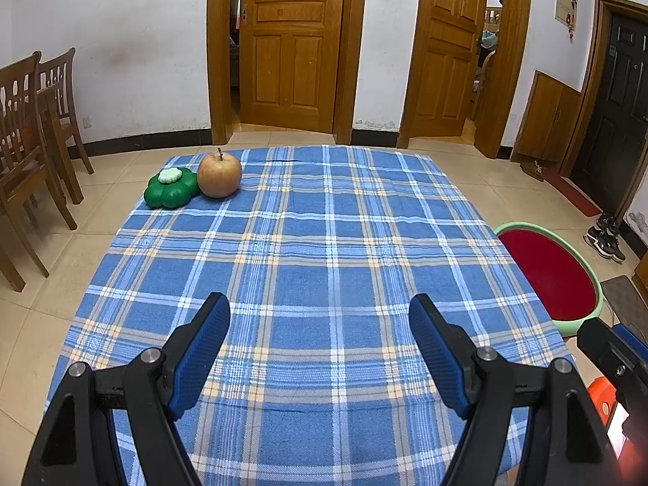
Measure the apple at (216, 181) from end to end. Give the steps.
True span: about 7.0 cm
Edges: (208, 197), (230, 154)
Apparent span = sqrt((230 - 208)^2 + (197 - 154)^2) = 48 px
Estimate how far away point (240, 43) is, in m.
1.851
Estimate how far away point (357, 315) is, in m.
0.263
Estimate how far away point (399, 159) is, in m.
0.550
